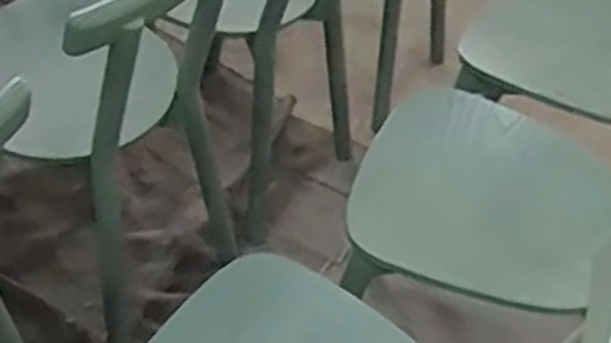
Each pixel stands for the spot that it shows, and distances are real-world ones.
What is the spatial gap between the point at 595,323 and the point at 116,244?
1.111m

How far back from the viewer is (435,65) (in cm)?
259.9

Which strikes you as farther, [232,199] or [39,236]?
[232,199]

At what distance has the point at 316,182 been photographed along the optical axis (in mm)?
2125

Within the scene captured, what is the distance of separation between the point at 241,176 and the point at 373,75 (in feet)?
1.507

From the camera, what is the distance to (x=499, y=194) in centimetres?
151.2

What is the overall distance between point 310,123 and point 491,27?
56.2cm

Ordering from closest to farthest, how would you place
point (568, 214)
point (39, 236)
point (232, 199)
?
point (568, 214) < point (39, 236) < point (232, 199)

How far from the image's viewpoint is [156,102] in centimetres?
142.0

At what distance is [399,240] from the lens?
1532 millimetres

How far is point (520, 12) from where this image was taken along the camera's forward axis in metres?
1.726

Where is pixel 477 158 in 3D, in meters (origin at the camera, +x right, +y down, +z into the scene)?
(0.277, -0.021, 1.521)

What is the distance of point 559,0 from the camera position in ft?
5.662

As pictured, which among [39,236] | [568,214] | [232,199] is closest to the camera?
[568,214]

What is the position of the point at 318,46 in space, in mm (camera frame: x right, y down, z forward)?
(26, -287, 2093)

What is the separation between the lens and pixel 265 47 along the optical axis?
1767 mm

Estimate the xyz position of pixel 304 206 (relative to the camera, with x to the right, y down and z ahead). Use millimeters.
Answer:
(-3, 81, 2088)

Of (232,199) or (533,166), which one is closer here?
(533,166)

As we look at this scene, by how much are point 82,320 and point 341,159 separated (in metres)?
0.792

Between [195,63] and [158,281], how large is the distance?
0.492 m

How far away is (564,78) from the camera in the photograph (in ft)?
5.694

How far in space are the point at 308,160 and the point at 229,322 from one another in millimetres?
1068
